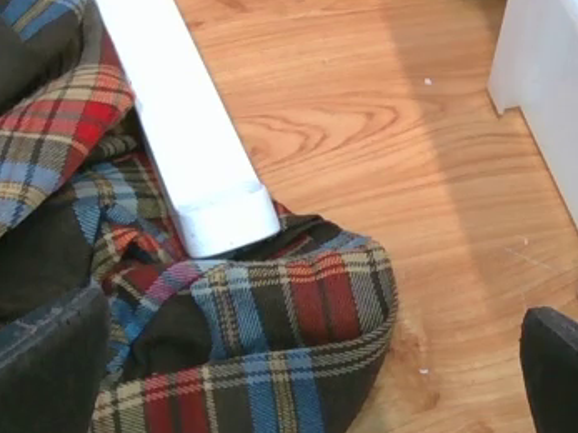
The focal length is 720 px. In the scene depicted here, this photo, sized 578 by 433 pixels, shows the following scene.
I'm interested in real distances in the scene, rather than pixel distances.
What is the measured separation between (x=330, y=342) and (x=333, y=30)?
153 millimetres

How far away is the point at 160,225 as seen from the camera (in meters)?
0.23

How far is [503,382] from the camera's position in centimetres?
21.8

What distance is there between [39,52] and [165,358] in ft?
0.37

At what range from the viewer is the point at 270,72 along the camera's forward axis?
293mm

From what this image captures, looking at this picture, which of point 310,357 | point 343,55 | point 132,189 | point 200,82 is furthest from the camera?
point 343,55

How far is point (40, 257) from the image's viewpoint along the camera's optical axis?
0.21m

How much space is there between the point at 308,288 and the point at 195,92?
9.2 cm

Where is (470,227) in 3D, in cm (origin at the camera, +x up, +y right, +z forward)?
(-0.4, 6.3, 24.8)

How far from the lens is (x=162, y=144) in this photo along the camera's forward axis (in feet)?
0.80

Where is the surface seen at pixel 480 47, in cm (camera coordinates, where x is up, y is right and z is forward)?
(6.9, 7.9, 29.2)

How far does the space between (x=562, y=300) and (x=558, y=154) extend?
1.97 inches

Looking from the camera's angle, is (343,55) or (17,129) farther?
(343,55)

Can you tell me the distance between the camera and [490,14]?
0.30m

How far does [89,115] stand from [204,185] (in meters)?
0.04

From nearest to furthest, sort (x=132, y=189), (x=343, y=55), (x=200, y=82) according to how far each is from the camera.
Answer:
1. (x=132, y=189)
2. (x=200, y=82)
3. (x=343, y=55)

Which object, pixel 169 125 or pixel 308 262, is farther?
pixel 169 125

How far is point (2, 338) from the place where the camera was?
116mm

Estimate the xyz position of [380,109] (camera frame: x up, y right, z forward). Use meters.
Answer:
(0.042, 0.036, 0.278)

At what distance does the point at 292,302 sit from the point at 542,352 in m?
0.08

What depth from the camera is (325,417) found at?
7.89 inches

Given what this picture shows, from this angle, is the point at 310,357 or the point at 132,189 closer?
the point at 310,357

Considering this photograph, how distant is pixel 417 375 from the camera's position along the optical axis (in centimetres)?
22.2
